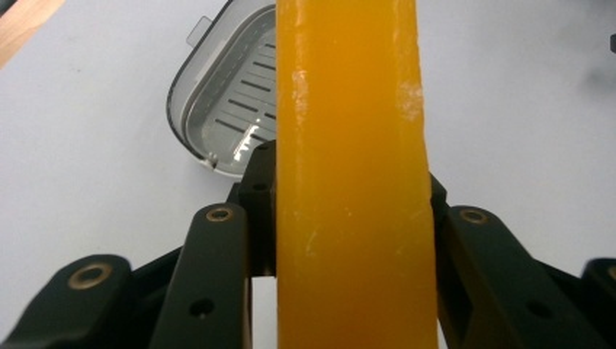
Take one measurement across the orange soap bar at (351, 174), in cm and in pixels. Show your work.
Physical size ≈ 3.5 cm
Edges: (277, 175), (427, 173)
Apparent size = √((427 − 277)² + (175 − 173)²) = 150 px
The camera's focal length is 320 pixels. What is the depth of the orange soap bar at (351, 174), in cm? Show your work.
Depth = focal length × physical size ÷ apparent size = 320 × 3.5 ÷ 150 = 7.5 cm
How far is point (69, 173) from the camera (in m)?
0.231
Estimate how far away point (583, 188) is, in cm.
22.5
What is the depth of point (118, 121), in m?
0.241
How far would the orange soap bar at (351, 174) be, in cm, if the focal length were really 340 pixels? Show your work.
Depth = focal length × physical size ÷ apparent size = 340 × 3.5 ÷ 150 = 7.9 cm
